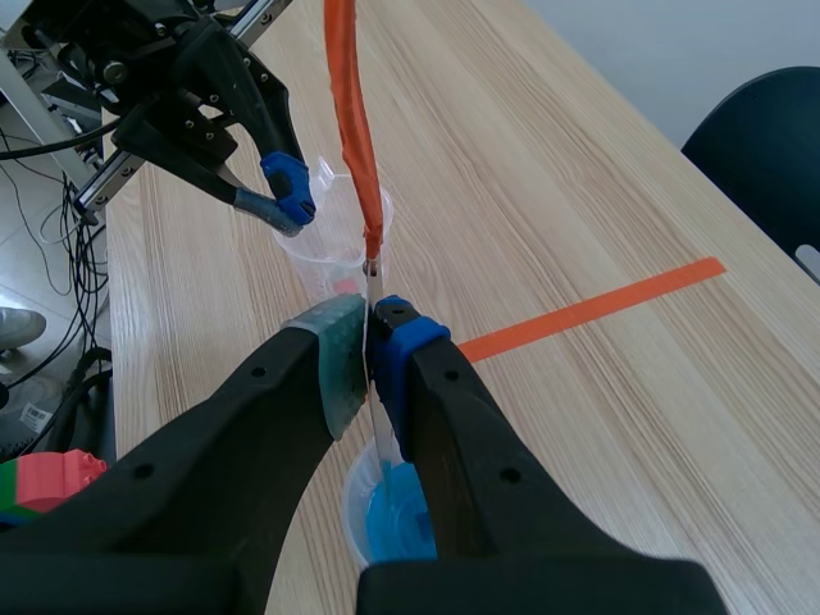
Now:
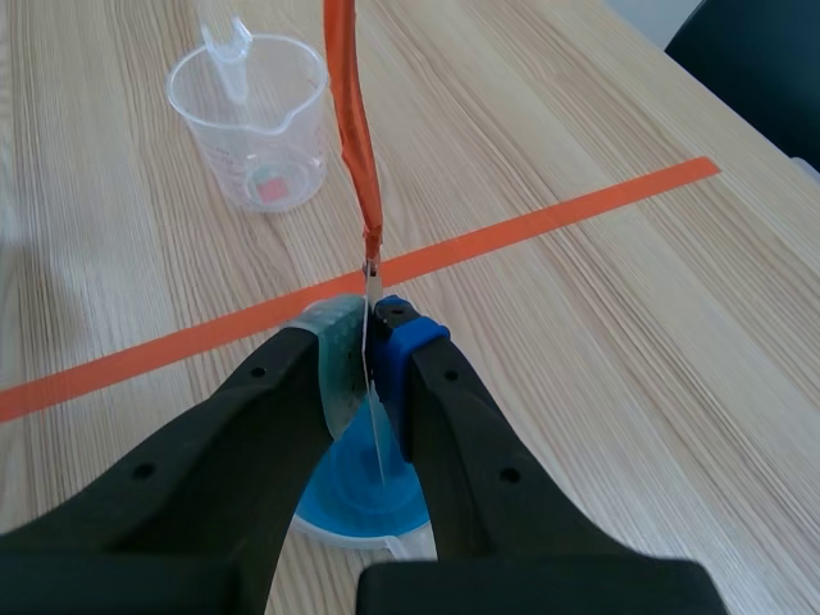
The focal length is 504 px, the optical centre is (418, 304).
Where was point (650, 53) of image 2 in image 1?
[668, 154]
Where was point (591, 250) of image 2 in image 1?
[607, 345]
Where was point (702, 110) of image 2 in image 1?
[714, 212]
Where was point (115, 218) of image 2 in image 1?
[223, 310]
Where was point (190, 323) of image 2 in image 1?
hidden
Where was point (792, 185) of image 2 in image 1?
[791, 284]
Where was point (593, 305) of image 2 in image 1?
[606, 395]
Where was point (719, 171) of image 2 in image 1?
[724, 270]
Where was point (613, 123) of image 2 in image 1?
[632, 225]
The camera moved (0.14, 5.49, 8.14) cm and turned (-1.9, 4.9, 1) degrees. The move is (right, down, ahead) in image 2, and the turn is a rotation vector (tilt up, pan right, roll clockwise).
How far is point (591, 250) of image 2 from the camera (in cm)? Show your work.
In image 1: (607, 345)
Lens distortion: small
Without the rotation = (607, 345) rotated by (1.9, -4.9, -1) degrees = (559, 324)
Shift in y = 324 - 250 = 74 px
Pixels from centre = 324 - 304 = 20 px
Depth = (focal length × move down - pixels from centre × move ahead) / shift = (504 × 5.49 - 20 × 8.14) / 74 = (2766.96 - 162.8) / 74 = 2604.16 / 74 = 35.2 cm
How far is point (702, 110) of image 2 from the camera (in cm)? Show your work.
In image 1: (714, 212)
Lens distortion: small
Without the rotation = (714, 212) rotated by (1.9, -4.9, -1) degrees = (659, 195)
Shift in y = 195 - 110 = 85 px
Pixels from centre = 195 - 304 = -109 px
Depth = (focal length × move down - pixels from centre × move ahead) / shift = (504 × 5.49 - (-109) × 8.14) / 85 = (2766.96 - (-887.26)) / 85 = 3654.22 / 85 = 43.0 cm
